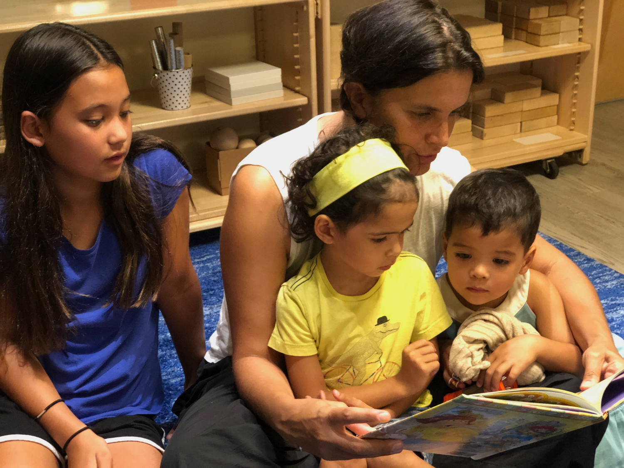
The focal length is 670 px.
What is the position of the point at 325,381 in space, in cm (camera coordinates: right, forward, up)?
(2, 111, -25)

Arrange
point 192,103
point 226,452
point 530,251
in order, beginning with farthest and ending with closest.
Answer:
1. point 192,103
2. point 530,251
3. point 226,452

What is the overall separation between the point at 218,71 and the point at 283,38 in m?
0.29

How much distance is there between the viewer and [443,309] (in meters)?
1.14

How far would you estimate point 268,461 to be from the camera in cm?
100

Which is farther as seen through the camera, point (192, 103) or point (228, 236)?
point (192, 103)

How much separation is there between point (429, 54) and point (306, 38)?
1379 mm

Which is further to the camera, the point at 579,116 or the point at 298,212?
the point at 579,116

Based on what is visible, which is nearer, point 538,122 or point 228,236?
point 228,236

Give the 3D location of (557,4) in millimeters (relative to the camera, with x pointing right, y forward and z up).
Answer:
(1053, 2852, 982)

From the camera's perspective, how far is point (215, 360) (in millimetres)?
1242

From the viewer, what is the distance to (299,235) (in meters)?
1.12

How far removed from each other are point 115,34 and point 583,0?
191 cm

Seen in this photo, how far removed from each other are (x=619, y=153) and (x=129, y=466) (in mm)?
2779

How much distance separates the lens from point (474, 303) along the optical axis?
1184 mm

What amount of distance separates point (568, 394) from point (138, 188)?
0.78 metres

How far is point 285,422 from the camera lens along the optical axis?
3.21 feet

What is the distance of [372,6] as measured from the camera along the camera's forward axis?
3.70 ft

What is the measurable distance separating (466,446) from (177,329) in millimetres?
715

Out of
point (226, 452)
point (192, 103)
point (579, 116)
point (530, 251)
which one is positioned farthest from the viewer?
point (579, 116)

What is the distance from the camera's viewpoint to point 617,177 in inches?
113

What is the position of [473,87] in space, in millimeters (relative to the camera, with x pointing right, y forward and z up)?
(301, 1240, 273)

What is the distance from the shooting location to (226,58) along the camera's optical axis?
261 centimetres
